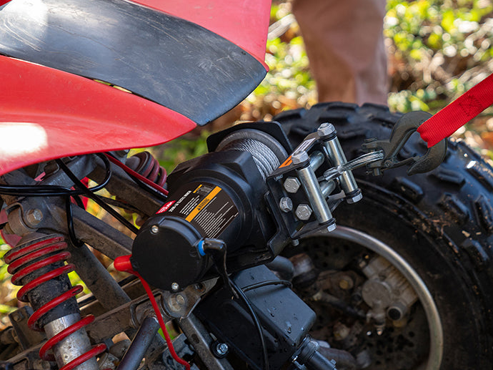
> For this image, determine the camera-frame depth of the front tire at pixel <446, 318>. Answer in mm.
1562 millimeters from the camera.
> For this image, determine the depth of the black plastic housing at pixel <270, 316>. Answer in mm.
1395 millimeters from the camera.
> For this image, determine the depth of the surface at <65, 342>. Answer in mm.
1340 millimeters from the camera.
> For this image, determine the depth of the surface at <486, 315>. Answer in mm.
1545 millimeters from the camera.
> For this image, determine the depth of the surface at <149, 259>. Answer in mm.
1266 millimeters from the camera.
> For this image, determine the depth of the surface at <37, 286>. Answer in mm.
1346 millimeters from the camera.
